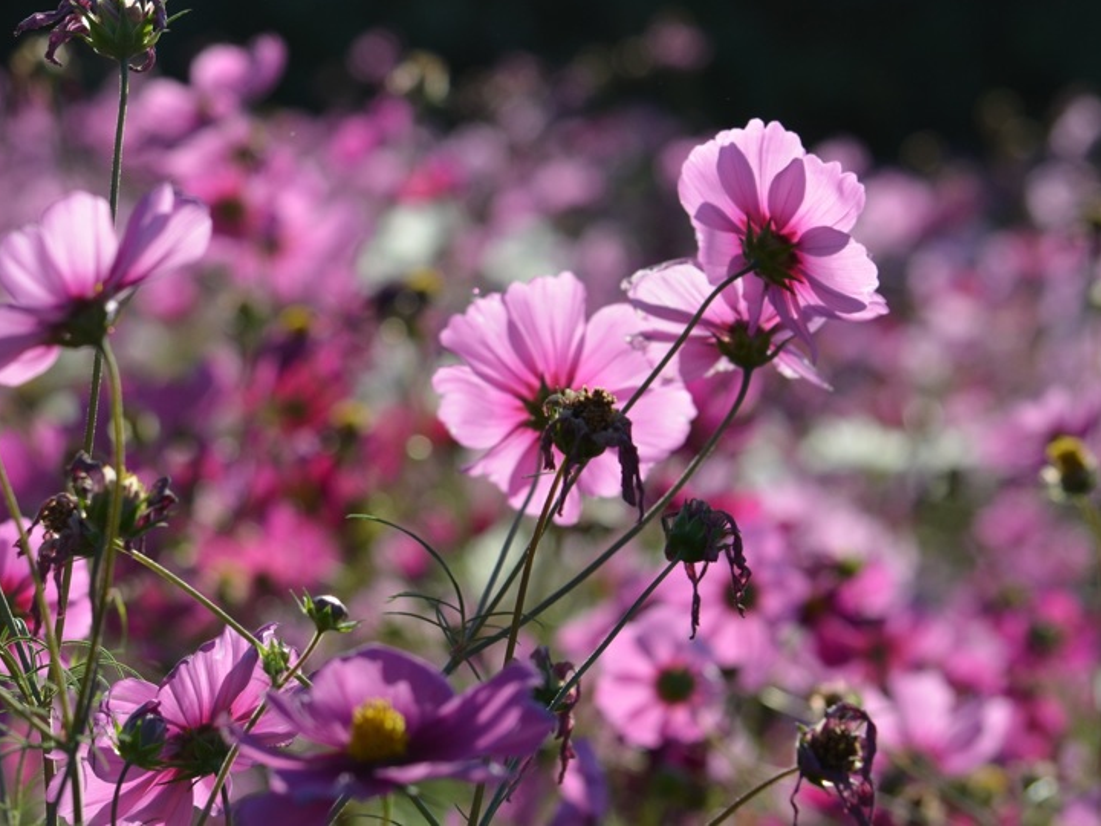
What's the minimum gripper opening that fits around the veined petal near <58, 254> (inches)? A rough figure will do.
1 in.
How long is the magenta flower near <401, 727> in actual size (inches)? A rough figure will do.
3 in.
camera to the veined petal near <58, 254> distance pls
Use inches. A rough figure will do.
23 in.
